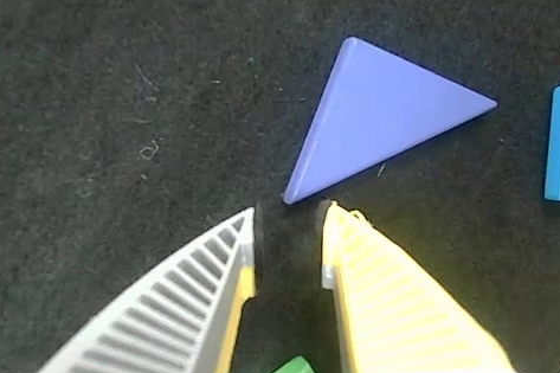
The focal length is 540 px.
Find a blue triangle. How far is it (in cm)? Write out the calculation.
Location: (381, 105)
Edges: (341, 49), (391, 156)
Apparent size = √((391 − 341)² + (156 − 49)²) = 118 px
Physical size ≈ 3.3 cm
Depth = focal length × physical size ÷ apparent size = 540 × 3.3 ÷ 118 = 15.1 cm
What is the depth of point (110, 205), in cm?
14.1
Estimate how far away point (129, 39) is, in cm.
14.3
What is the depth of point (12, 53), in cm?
13.8
